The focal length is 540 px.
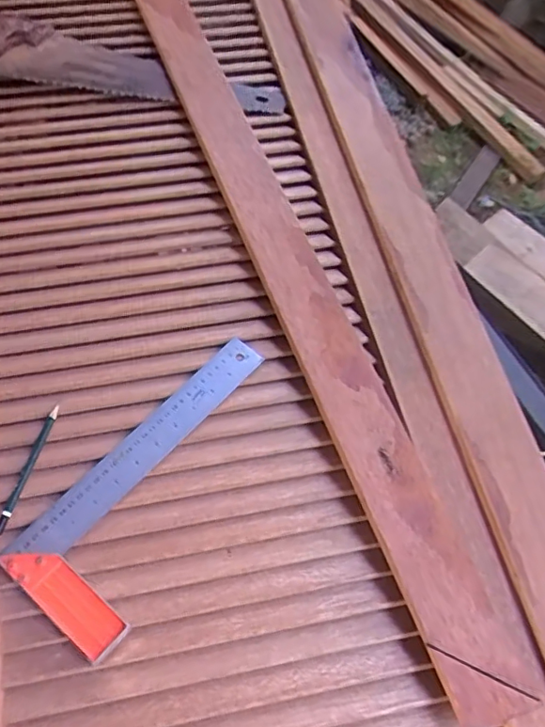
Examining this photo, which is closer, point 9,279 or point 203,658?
point 203,658

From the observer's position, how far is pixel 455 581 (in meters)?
0.423

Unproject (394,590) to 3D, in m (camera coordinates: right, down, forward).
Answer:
(0.102, 0.191, 0.438)

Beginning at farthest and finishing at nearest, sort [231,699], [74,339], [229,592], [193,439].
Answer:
1. [74,339]
2. [193,439]
3. [229,592]
4. [231,699]

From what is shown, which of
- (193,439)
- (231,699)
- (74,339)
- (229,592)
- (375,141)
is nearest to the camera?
(231,699)

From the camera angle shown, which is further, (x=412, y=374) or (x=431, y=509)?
(x=412, y=374)

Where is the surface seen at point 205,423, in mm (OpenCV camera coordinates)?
(-64, 58, 502)

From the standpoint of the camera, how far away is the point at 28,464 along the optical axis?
0.454 m

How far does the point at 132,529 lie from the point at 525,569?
33.2cm

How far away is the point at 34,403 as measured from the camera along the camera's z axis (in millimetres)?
494

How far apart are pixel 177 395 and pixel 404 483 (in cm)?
22.2

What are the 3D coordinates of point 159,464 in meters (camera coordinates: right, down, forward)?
(-0.104, 0.093, 0.476)

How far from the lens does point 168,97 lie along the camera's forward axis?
2.263 ft

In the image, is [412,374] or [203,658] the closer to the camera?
[203,658]

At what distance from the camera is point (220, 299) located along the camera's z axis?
0.581 meters

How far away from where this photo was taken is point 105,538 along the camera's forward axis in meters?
0.434

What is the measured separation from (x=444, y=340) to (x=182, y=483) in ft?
0.933

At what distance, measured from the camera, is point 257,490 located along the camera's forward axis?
0.473m

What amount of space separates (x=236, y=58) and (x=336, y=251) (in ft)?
1.280

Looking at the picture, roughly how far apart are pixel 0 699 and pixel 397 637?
12.46 inches

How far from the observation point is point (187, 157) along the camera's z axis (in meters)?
0.666

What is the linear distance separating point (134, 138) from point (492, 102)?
214.0 cm

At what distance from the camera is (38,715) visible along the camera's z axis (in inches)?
14.23
